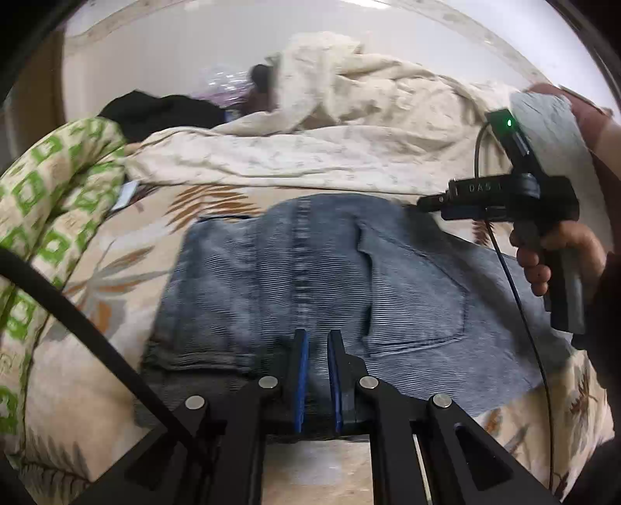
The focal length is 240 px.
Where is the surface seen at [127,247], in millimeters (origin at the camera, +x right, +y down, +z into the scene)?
(-210, -29, 208)

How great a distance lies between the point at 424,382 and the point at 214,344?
0.443 ft

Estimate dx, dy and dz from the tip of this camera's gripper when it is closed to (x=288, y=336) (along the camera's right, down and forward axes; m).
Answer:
(-0.015, 0.004, 0.011)

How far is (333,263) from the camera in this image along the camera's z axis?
165 mm

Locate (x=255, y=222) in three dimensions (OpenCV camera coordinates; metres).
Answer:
(-0.047, -0.040, 0.183)

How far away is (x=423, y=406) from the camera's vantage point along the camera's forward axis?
0.216ft

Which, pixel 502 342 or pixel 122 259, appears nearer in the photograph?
pixel 502 342

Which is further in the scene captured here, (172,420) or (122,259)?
(122,259)

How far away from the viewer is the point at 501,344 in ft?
0.543

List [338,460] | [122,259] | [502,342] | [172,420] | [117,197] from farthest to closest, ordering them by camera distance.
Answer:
[117,197] > [122,259] > [502,342] > [338,460] > [172,420]

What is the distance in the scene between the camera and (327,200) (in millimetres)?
201

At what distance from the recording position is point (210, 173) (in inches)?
12.10

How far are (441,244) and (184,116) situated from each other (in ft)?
1.635

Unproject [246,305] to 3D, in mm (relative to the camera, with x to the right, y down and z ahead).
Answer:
(-43, 21, 148)

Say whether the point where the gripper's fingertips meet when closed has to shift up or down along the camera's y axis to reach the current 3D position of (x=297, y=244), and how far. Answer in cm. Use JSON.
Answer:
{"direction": "up", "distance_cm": 5.5}

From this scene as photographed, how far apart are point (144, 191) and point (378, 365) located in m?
0.375

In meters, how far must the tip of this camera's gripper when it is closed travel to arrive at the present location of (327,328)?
0.019

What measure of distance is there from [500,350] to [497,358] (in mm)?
11

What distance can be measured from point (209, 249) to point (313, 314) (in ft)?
0.305

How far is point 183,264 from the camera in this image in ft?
0.527

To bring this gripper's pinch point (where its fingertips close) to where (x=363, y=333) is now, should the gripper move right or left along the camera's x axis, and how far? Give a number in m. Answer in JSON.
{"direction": "right", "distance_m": 0.032}

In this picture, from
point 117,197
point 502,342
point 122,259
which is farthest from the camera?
point 117,197

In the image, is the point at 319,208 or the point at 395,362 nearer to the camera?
the point at 395,362

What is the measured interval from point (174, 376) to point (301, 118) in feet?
1.387

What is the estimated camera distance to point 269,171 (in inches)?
13.20

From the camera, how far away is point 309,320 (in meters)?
0.149

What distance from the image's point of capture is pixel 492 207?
165 millimetres
